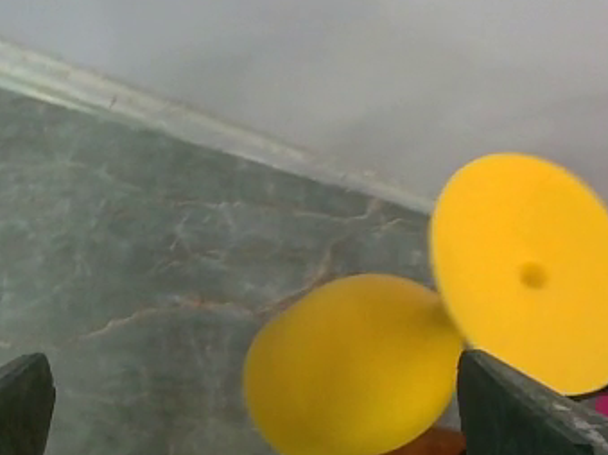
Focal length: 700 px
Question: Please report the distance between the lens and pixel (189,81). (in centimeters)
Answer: ~46.5 centimeters

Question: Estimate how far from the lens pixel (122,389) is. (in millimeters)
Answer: ~402 millimeters

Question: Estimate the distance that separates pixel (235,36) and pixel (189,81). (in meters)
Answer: ~0.056 meters

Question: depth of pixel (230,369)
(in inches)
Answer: ~17.0 inches

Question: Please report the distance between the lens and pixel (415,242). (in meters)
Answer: ~0.534 meters

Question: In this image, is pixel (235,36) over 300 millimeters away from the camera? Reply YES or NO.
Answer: YES

